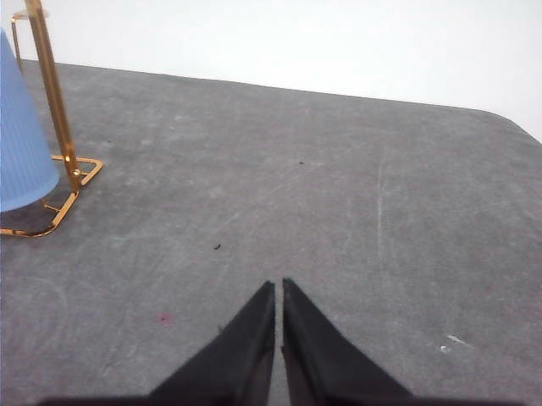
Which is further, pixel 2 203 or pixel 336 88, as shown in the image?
pixel 336 88

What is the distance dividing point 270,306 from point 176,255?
21.3 cm

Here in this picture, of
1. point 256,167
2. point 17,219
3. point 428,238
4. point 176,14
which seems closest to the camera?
point 17,219

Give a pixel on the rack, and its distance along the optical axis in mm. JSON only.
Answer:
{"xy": [59, 118], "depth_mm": 311}

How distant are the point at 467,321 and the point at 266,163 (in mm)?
261

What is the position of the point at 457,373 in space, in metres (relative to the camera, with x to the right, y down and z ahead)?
(0.111, 0.107, 0.239)

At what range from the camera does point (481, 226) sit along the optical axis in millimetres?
382

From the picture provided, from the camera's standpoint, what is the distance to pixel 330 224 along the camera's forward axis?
1.176 feet

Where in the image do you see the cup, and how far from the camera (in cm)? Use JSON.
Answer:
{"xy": [21, 145], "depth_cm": 25.6}

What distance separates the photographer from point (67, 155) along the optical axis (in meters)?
0.331

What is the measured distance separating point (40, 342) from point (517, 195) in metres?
0.478

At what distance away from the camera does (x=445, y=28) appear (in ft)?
2.052

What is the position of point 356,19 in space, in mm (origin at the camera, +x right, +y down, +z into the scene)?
(127, -296, 623)

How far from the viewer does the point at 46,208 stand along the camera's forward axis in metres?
0.332

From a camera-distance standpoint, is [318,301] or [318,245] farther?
[318,245]

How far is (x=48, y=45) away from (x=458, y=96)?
63.8cm

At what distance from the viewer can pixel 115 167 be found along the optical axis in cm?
40.4

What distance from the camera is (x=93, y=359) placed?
22.2 cm

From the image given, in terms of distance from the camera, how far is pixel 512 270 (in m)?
0.330
